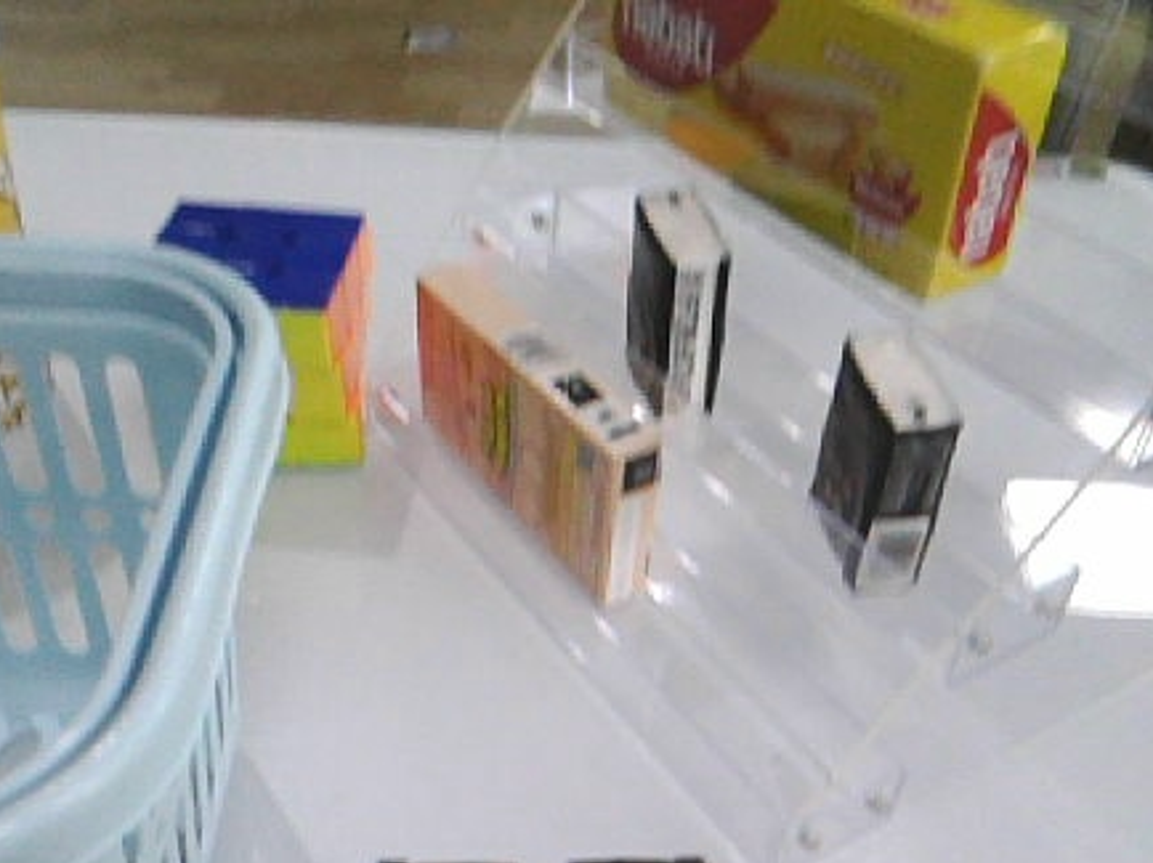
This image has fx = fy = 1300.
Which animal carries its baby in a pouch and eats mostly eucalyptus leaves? The koala carries its baby in a pouch and eats mostly eucalyptus leaves.
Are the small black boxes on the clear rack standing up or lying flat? Standing upright
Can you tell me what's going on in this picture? A clear plastic rack holding several small boxes stands on a white table, with a light blue basket and a colorful cube beside it.
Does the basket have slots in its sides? Yes, the basket has slots in its sides.
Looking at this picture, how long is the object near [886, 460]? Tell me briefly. Approximately 8.1 cm.
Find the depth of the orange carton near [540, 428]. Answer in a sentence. That's 52.2 cm.
